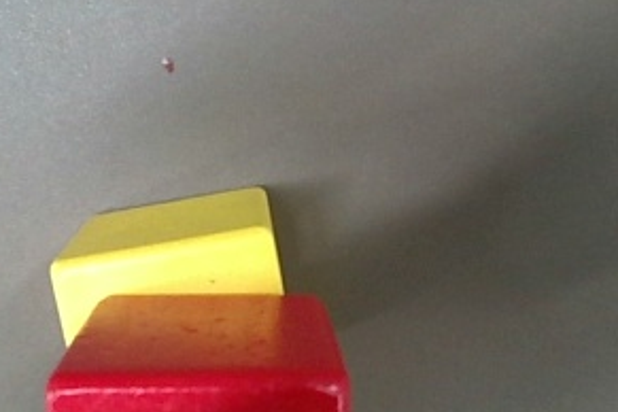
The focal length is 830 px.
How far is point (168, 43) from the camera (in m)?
0.216
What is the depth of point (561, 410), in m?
0.239
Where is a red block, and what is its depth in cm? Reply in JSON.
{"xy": [194, 406], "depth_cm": 13.0}
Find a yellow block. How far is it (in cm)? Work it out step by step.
Pixel: (202, 243)
Edges: (54, 285), (273, 234)
Size in the image = sqrt((273 - 54)**2 + (285 - 234)**2) = 225 px
True size ~ 5.1 cm
Depth = focal length * true size / size in the image = 830 * 5.1 / 225 = 18.8 cm
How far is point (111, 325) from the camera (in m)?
0.157
